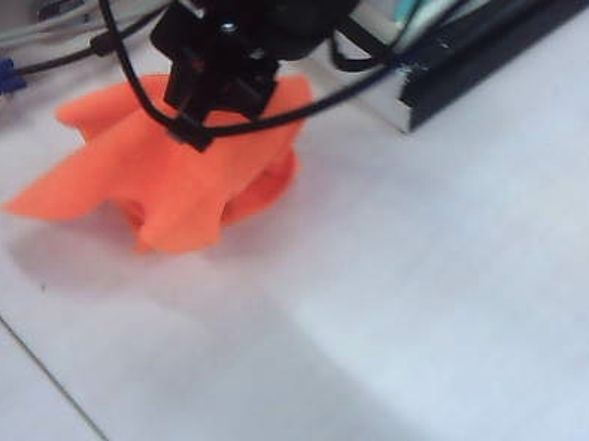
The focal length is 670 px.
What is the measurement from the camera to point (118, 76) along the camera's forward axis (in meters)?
0.592

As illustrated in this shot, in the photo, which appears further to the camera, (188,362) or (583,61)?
(583,61)

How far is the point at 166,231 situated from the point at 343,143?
175 mm

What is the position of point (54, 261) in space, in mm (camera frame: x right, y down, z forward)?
(-163, 29, 485)

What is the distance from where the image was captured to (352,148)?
0.553 meters

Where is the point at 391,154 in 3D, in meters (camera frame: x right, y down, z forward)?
(0.079, -0.054, 0.551)

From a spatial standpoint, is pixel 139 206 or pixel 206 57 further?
pixel 139 206

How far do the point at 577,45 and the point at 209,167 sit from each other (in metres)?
0.391

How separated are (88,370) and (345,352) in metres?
0.162

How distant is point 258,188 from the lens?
50.1 cm

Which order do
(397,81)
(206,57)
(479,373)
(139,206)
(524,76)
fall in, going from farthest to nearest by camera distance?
(524,76) → (397,81) → (139,206) → (479,373) → (206,57)

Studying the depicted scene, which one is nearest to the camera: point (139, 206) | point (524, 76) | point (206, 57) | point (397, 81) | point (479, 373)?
point (206, 57)

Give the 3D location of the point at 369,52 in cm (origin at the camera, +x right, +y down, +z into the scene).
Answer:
(6.0, -13.3, 54.8)

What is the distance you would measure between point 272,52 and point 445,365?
0.237 m

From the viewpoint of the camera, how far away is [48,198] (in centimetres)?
46.6

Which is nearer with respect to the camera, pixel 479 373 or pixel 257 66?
pixel 257 66

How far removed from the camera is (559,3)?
2.055 ft

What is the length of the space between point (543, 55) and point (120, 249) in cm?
41.8

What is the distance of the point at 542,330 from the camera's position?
45.7 cm

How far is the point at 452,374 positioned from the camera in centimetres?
43.7

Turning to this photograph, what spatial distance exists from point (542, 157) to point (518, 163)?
0.077ft

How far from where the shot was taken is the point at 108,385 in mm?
432

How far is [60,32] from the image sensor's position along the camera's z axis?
1.881 feet
